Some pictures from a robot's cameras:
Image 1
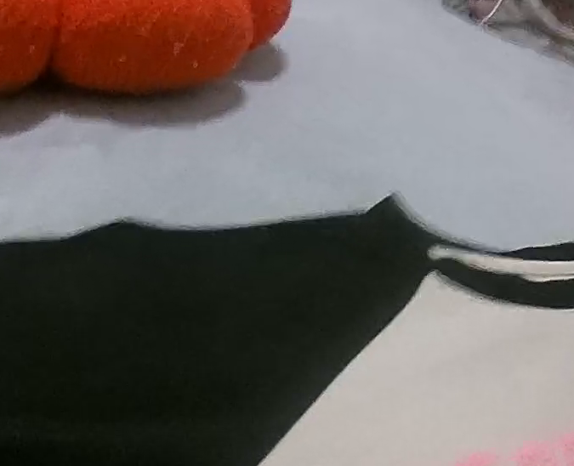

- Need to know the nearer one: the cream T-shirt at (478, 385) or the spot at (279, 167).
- The cream T-shirt at (478, 385).
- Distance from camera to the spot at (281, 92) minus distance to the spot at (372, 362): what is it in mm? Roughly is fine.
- The spot at (281, 92) is 206 millimetres farther back.
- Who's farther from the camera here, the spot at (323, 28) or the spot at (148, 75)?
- The spot at (323, 28).
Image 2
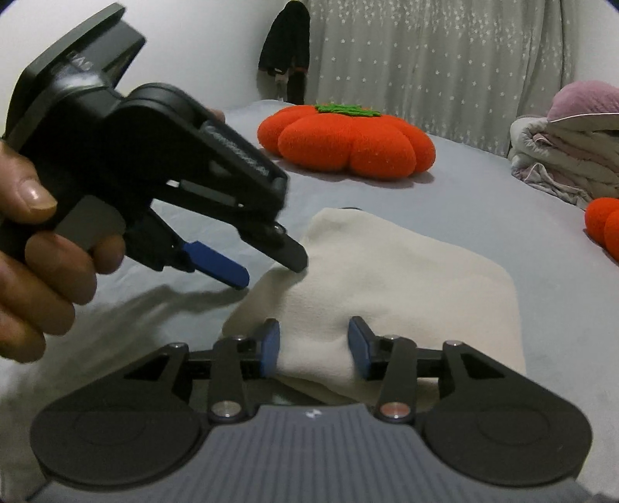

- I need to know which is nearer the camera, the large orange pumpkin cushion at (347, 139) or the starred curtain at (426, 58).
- That would be the large orange pumpkin cushion.
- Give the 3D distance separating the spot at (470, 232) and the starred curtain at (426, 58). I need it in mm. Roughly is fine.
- It comes to 2216 millimetres.
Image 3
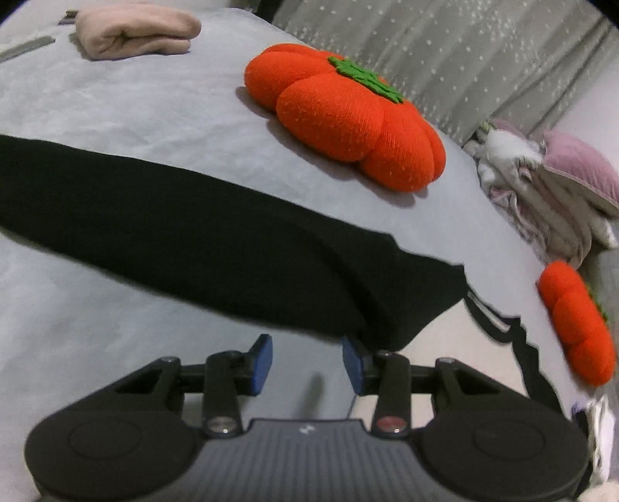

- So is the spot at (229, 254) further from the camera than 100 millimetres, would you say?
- Yes.
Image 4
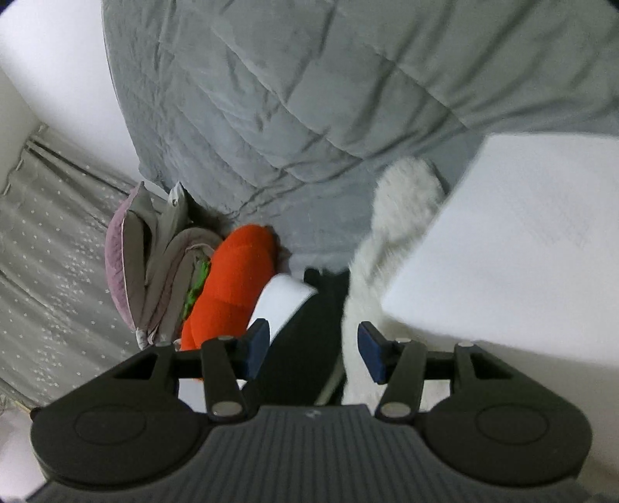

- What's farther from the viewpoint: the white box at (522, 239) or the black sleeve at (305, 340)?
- Probably the black sleeve.
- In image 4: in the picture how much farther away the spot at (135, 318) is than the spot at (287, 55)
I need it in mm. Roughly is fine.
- Roughly 644 millimetres farther from the camera.
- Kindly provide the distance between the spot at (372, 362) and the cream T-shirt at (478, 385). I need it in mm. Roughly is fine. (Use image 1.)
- About 46 millimetres.
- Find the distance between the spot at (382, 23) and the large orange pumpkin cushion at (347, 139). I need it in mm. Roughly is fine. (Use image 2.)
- Around 2269 millimetres.
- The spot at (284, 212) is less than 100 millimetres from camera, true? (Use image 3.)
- No.
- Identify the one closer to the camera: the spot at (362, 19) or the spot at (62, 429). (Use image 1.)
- That would be the spot at (62, 429).
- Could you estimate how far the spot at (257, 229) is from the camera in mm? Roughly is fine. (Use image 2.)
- 132 millimetres from the camera.
